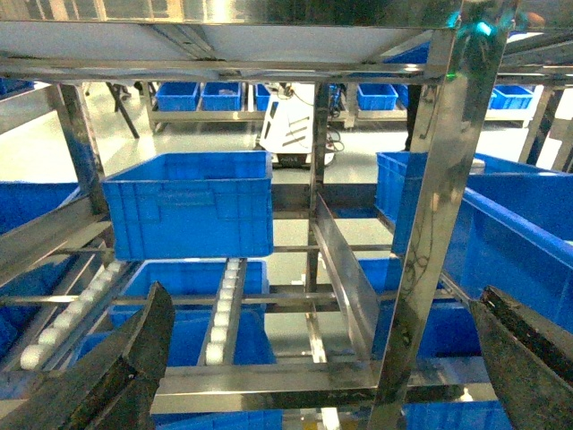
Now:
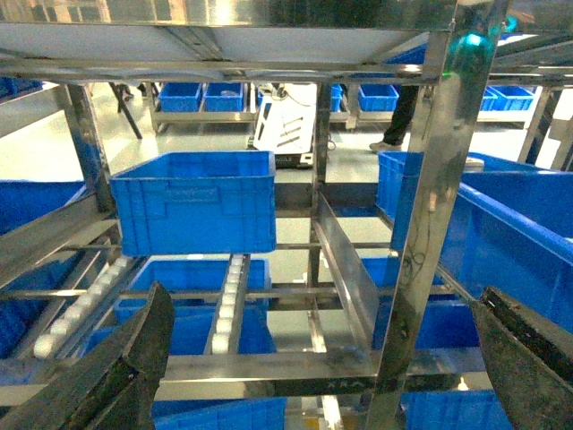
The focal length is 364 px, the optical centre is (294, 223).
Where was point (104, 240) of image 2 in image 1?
[98, 243]
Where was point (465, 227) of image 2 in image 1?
[466, 230]
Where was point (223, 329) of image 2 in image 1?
[217, 337]
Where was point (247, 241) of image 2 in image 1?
[243, 245]
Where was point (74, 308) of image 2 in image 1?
[64, 316]
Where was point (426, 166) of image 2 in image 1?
[431, 169]
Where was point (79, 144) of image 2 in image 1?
[72, 145]
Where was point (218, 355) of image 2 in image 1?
[212, 366]
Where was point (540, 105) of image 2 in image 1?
[541, 104]
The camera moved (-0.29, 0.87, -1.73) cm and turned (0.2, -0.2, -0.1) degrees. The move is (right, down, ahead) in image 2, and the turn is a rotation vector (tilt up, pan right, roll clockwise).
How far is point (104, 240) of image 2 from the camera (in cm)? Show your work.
In image 1: (98, 243)
Lens distortion: small
Without the rotation = (98, 243) rotated by (-0.2, 0.2, 0.1) degrees = (100, 244)
Parallax in x = 100 - 104 = -4 px, too small to triangulate
Depth: about 108.5 cm
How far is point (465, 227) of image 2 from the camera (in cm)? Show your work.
In image 1: (466, 230)
Lens distortion: small
Without the rotation = (466, 230) rotated by (-0.2, 0.2, 0.1) degrees = (468, 232)
Parallax in y = 232 - 227 = 5 px, too small to triangulate
Depth: about 60.1 cm
